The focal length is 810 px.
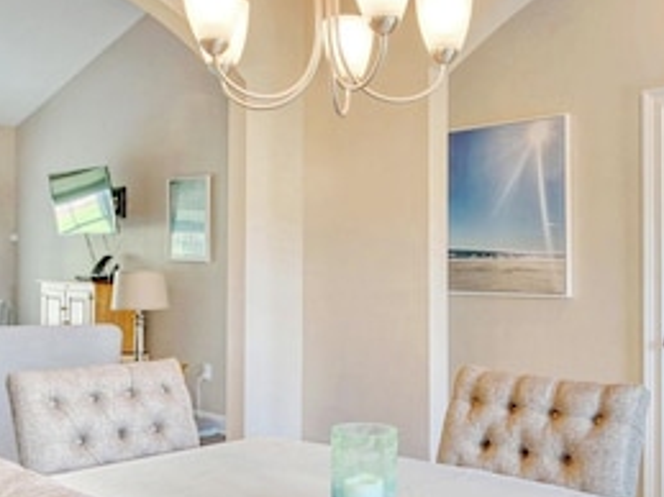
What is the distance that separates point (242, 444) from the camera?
2340mm

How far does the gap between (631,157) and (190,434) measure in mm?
2498

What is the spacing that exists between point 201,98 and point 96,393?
158 inches

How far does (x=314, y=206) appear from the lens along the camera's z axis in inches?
148

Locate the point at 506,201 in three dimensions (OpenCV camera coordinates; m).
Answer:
(0.90, -0.23, 4.21)

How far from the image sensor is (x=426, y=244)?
131 inches

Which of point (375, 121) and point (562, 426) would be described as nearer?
point (562, 426)

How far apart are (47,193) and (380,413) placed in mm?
5181

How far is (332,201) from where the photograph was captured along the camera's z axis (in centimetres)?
368

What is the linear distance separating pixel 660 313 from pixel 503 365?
845mm

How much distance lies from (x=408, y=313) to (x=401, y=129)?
764mm

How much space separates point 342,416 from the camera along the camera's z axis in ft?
11.8

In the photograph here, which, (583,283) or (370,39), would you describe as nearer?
(370,39)

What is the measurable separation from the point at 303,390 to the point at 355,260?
0.68m

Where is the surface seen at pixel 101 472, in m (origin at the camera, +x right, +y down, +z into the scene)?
(-0.59, 0.57, 2.02)

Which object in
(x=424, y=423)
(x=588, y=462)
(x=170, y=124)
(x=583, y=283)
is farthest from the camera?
(x=170, y=124)

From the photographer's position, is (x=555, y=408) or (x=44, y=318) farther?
(x=44, y=318)

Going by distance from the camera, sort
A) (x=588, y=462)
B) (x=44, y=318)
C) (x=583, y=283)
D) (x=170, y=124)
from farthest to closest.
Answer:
(x=44, y=318) > (x=170, y=124) > (x=583, y=283) > (x=588, y=462)

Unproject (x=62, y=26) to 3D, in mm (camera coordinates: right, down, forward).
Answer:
(-2082, -1690, 6555)

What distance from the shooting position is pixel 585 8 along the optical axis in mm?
4032

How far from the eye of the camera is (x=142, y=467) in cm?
207

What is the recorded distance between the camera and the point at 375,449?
4.96 ft

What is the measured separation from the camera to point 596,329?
12.8 ft
